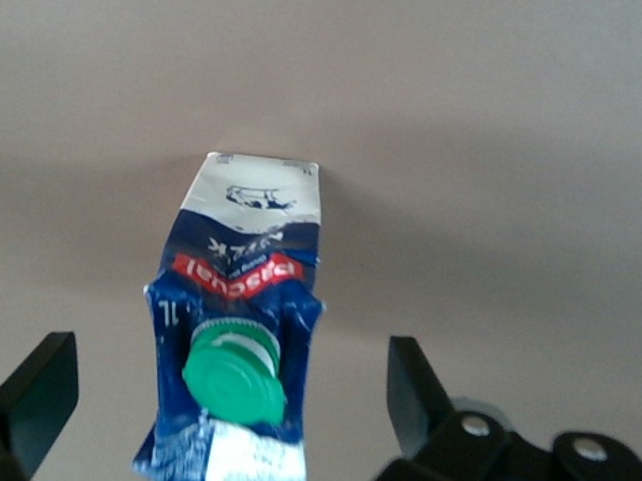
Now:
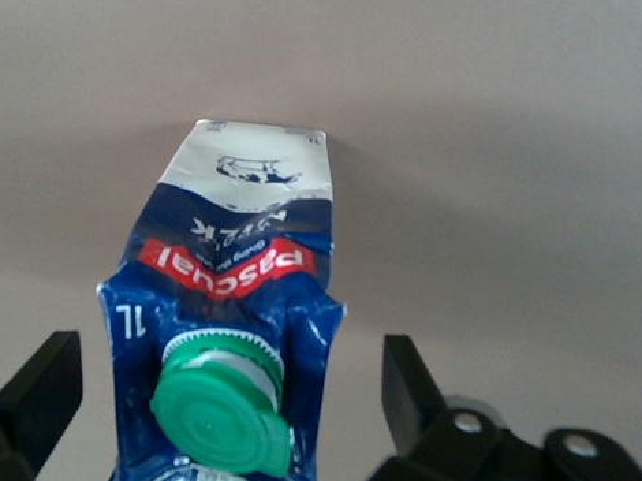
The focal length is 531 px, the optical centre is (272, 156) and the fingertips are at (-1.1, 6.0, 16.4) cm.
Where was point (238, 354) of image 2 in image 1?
[247, 336]
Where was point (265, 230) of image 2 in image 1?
[266, 247]
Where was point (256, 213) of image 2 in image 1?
[258, 234]
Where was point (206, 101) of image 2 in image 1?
[215, 135]
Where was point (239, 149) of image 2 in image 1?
[245, 180]
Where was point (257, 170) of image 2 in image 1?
[259, 197]
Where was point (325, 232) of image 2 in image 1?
[312, 249]
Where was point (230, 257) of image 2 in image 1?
[239, 268]
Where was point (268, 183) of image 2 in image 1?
[268, 209]
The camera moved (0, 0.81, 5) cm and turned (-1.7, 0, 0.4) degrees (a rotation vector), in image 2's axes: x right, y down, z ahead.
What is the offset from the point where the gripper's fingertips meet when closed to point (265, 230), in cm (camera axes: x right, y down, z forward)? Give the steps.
Match in image 1: (266, 247)
Lens distortion: small
Corrected for the turn = (266, 247) rotated by (1.7, 0, -0.4) degrees = (267, 231)
Shift in x = 267 - 265 = 2 px, too small to triangulate
Depth ≈ 17.3 cm
Right of the camera = (x - centre x) · depth / focal length = (265 - 272) · 17.3 / 531 = -0.2 cm
Down from the camera = (y - centre y) · depth / focal length = (230 - 156) · 17.3 / 531 = 2.4 cm
Offset = (right, down, depth) - fingertips = (-0.2, 2.4, 17.3) - (-1.1, 6.0, 16.4) = (0.9, -3.6, 0.9) cm
Is that point where the fingertips would close? no
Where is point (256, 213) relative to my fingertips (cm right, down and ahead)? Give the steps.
Match in image 1: (258, 234)
Lens distortion: small
Corrected for the turn = (258, 234) rotated by (1.7, 0, -0.4) degrees = (259, 218)
Shift in y = 218 - 213 = 5 px, too small to triangulate
Depth ≈ 19.4 cm
Right of the camera = (x - centre x) · depth / focal length = (256 - 272) · 19.4 / 531 = -0.6 cm
Down from the camera = (y - centre y) · depth / focal length = (213 - 156) · 19.4 / 531 = 2.1 cm
Offset = (right, down, depth) - fingertips = (-0.6, 2.1, 19.4) - (-1.1, 6.0, 16.4) = (0.5, -3.9, 3.0) cm
Is that point where the fingertips would close? no
